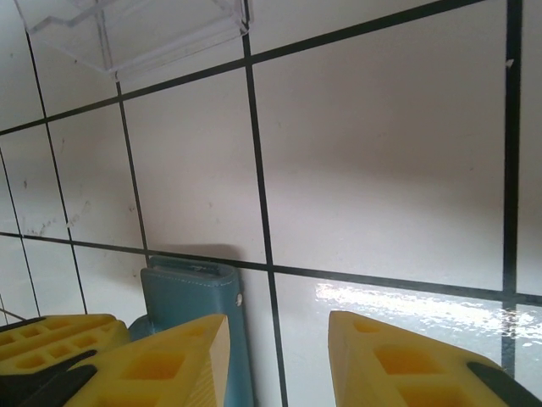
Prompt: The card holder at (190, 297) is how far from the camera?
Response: Approx. 17.8 cm.

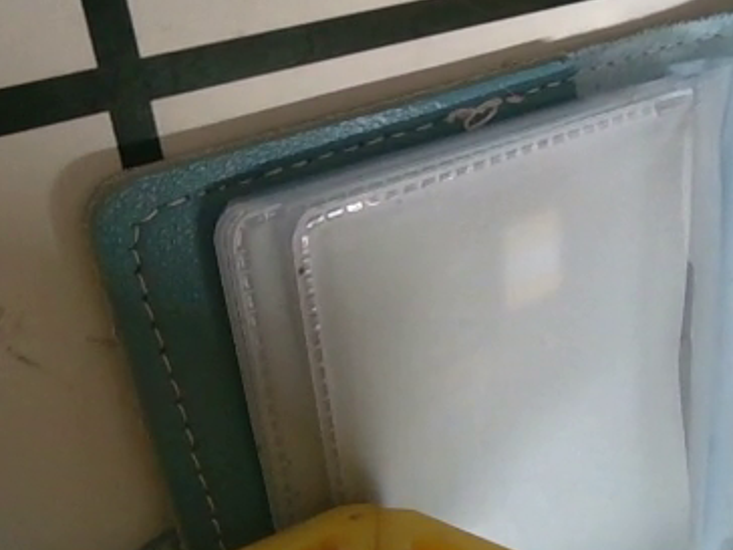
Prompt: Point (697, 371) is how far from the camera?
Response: Approx. 11.3 cm.

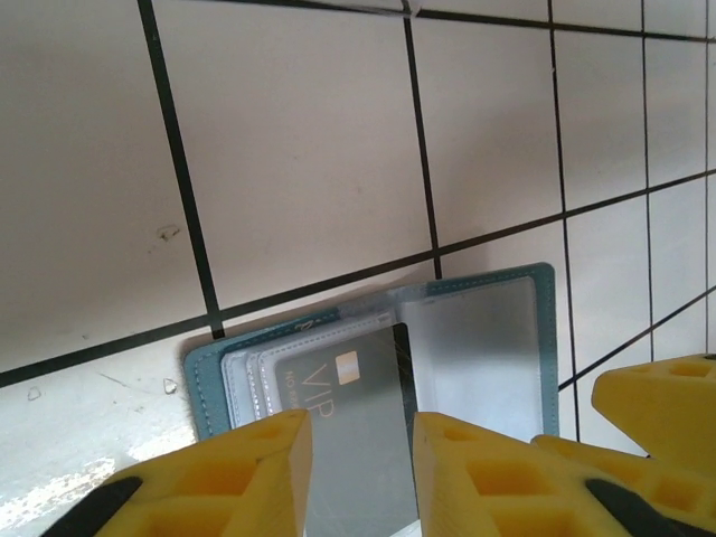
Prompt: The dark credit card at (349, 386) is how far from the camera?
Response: Approx. 16.5 cm.

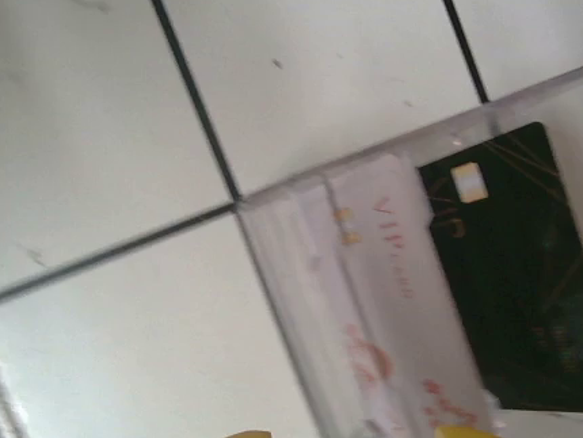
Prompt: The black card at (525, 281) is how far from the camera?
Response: Approx. 15.4 cm.

